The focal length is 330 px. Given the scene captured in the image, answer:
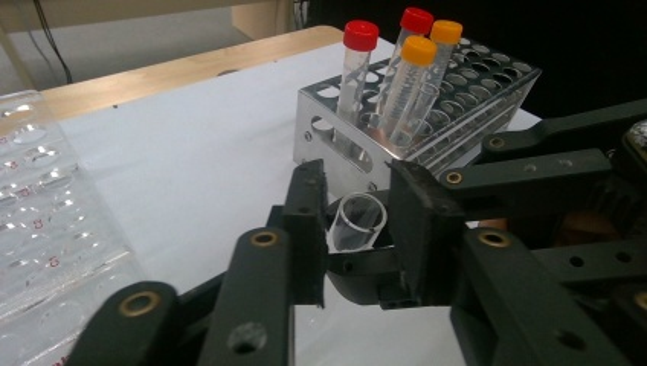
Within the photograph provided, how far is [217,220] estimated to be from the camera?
24.9 centimetres

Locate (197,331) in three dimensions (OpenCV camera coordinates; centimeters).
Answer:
(-2.3, 2.7, 6.1)

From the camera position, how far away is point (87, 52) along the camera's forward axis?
1753mm

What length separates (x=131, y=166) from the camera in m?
0.276

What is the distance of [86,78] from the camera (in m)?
1.584

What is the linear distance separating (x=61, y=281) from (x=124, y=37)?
2.262 m

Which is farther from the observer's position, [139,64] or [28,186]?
[139,64]

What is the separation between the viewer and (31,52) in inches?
63.18

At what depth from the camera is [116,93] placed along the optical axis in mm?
380

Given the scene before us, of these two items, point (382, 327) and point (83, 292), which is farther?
point (382, 327)

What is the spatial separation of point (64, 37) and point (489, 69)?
2318mm

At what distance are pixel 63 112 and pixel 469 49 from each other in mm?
435

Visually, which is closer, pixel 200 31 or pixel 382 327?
pixel 382 327

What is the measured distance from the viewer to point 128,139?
0.298 m

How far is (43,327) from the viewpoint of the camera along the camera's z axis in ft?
0.456

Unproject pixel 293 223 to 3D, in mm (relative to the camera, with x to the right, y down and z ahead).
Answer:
(-7, 9, 76)

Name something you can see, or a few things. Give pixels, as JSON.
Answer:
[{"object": "clear uncapped tube", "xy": [362, 221]}]

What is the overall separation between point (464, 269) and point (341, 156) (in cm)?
19.0
